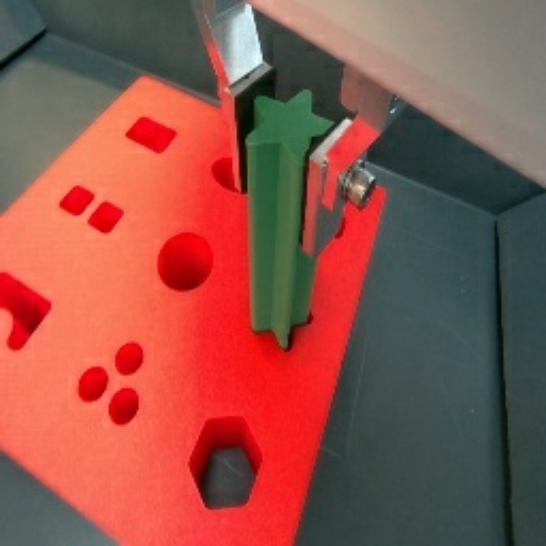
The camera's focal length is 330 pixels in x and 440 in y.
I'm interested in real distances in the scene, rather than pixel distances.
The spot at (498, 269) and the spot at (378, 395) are 16.1 centimetres apart.
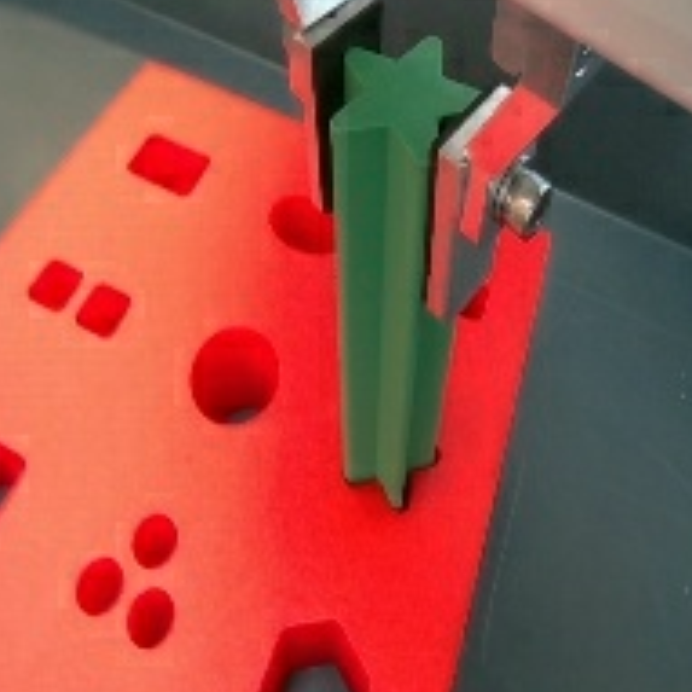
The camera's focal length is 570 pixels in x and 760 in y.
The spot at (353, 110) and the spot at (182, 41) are 33.0 centimetres apart.
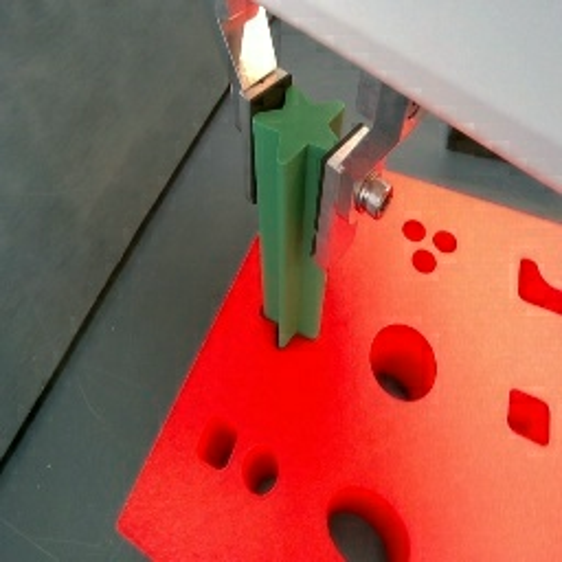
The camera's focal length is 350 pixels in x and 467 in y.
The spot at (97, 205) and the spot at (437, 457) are 28.4 centimetres apart.
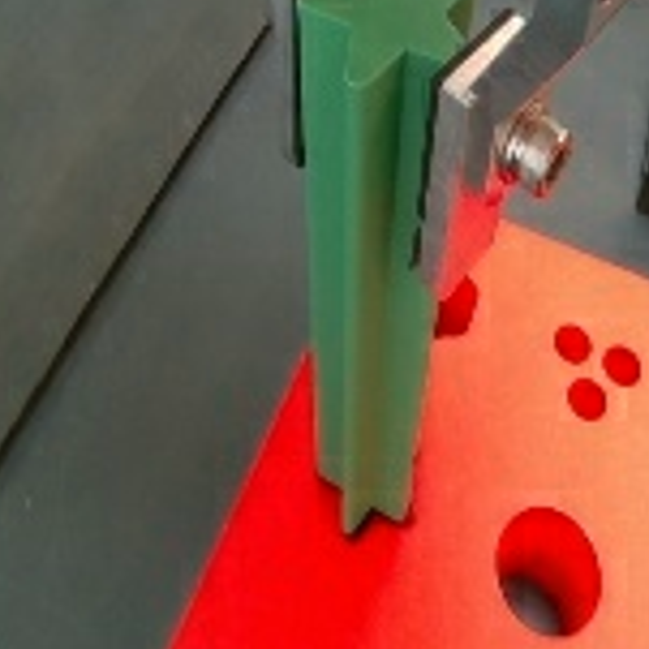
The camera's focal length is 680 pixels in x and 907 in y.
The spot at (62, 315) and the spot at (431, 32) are 26.1 centimetres apart.
